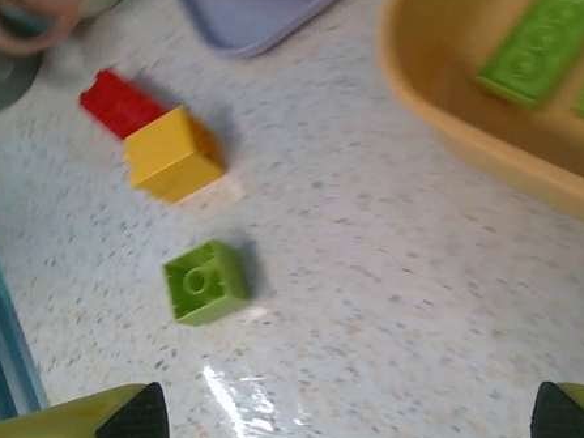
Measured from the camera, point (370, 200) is 25 cm away.
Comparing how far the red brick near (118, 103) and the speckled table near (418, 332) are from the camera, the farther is the red brick.
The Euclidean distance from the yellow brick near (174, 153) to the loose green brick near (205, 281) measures 7 cm.
